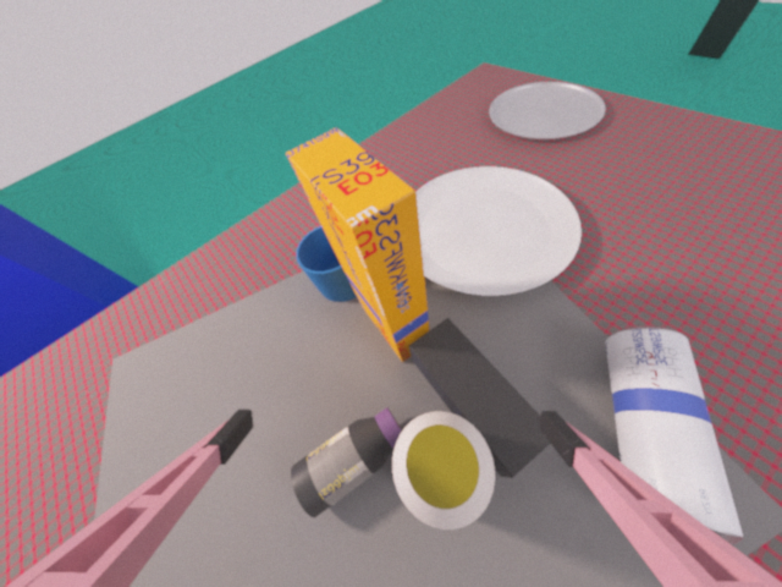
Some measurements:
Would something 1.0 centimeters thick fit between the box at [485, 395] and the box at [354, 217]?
No

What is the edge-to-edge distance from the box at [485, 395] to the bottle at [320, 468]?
4.5 centimeters

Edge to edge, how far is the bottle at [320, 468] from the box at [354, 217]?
4.8 centimeters

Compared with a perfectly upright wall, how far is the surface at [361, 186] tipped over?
90°

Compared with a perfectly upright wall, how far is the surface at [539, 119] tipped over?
90°

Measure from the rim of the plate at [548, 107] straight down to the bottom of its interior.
1.1 centimeters

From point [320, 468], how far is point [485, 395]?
13.9 centimeters

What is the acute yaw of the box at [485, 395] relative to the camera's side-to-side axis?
56°

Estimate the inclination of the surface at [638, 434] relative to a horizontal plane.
60°

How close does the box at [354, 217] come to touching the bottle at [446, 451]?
7.0 centimeters

